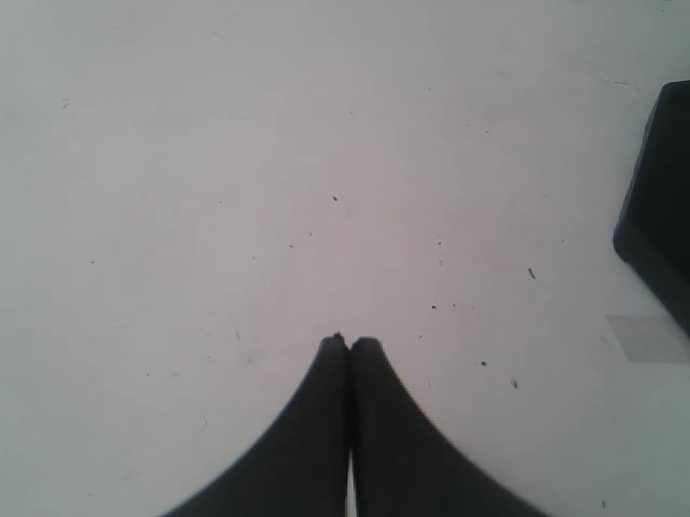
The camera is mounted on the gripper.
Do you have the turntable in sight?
no
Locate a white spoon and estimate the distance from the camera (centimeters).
white spoon not visible
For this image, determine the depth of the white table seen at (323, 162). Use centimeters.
38.9 cm
